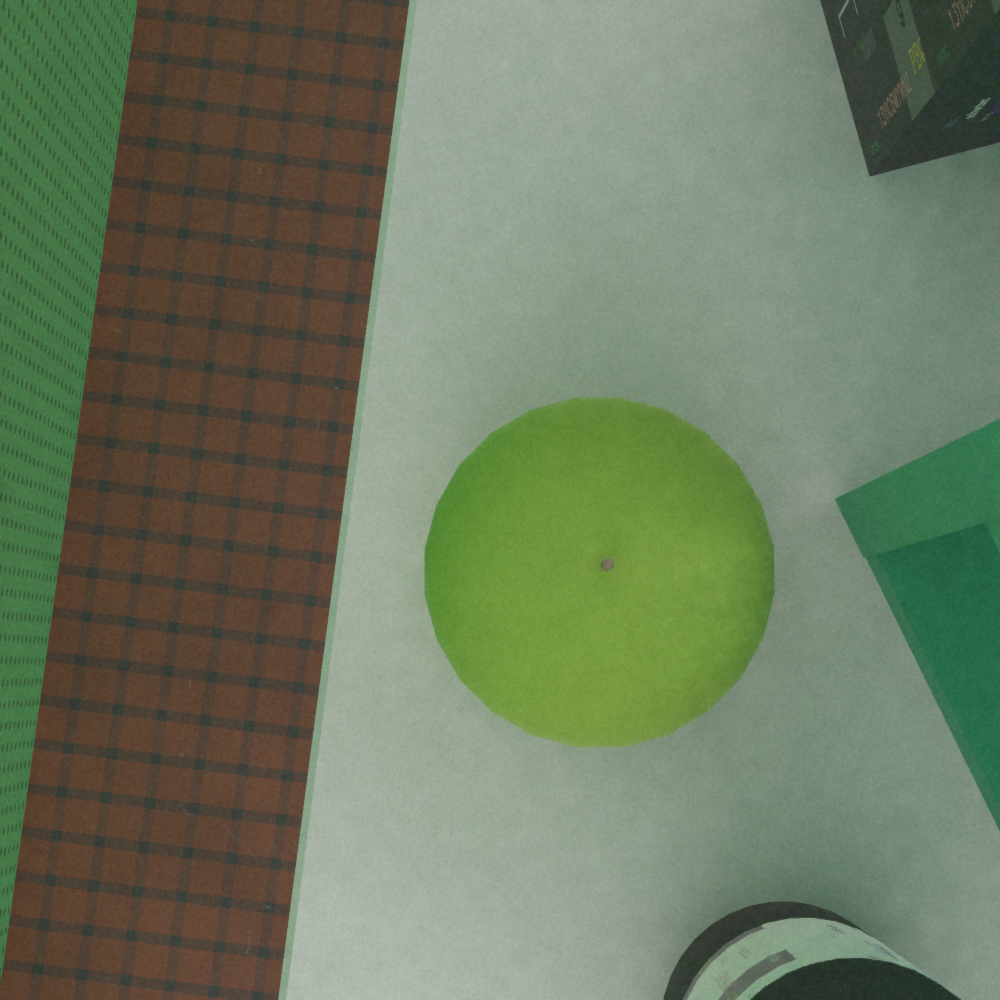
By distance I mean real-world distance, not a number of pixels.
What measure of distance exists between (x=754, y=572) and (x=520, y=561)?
0.054 meters

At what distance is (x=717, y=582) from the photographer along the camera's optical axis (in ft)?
1.731

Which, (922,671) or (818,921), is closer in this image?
(818,921)

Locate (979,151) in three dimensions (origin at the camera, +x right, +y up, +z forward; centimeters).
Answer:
(11.9, 8.7, 60.3)

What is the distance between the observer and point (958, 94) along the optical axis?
0.523 m

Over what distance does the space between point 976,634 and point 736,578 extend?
7.9 cm

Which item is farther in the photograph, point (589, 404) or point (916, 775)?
point (916, 775)

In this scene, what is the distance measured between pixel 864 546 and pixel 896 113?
10.5cm

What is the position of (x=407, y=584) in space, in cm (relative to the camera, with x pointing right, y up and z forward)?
(-2.3, -2.1, 59.5)

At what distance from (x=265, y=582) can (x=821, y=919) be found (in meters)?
0.851

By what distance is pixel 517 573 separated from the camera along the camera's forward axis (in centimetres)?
52.5

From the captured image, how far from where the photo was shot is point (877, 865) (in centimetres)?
59.1

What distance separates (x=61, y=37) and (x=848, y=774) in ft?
2.431

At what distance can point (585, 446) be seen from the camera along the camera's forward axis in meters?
0.531

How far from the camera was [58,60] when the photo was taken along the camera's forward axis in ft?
3.938

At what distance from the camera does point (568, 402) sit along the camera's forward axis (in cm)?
55.2

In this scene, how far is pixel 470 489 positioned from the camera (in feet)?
1.769

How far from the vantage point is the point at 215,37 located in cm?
139.5

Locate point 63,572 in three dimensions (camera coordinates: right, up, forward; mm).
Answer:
(-248, -41, 1374)

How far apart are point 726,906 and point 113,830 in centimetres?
82.5
